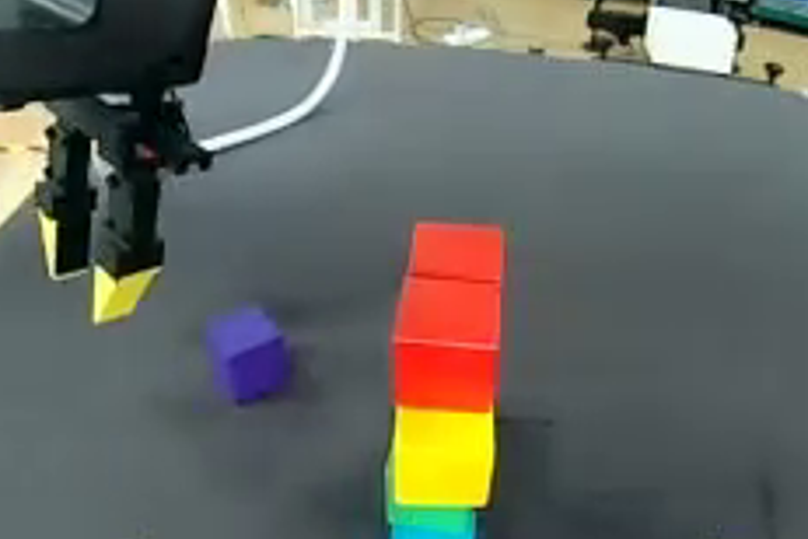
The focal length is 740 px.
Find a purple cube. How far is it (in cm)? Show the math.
Pixel: (246, 358)
Opposite edges: (233, 313), (265, 398)
Size in the image = sqrt((265 - 233)^2 + (398 - 313)^2) = 91 px
Real size: about 4.4 cm
Distance = focal length * real size / size in the image = 740 * 4.4 / 91 = 35.8 cm
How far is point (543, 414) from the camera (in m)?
0.348
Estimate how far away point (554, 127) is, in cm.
58.8
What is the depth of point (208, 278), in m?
0.422
